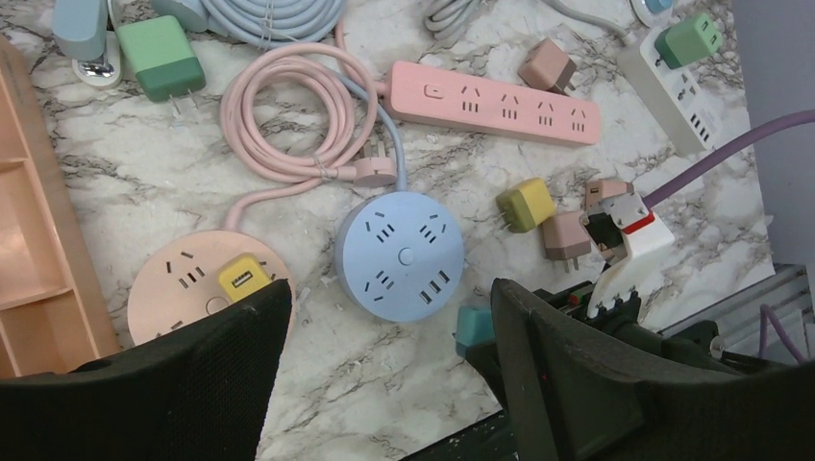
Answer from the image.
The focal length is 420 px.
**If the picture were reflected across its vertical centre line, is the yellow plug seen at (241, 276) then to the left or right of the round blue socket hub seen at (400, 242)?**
Right.

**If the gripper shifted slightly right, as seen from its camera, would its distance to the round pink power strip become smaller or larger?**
Larger.

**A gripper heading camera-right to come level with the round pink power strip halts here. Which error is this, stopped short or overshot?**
Overshot.

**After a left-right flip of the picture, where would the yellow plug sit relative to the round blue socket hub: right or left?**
Right.

